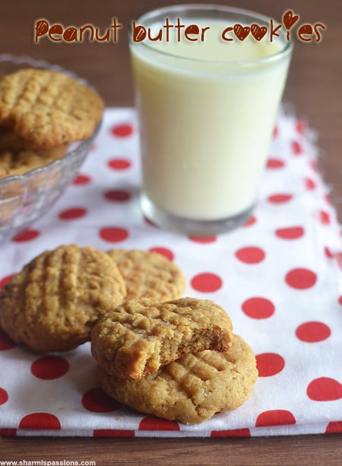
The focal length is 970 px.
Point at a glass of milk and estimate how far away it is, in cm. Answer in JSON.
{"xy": [205, 112], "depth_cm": 42.3}
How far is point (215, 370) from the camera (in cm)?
36.4
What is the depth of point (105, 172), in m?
0.508
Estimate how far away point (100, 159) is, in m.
0.517
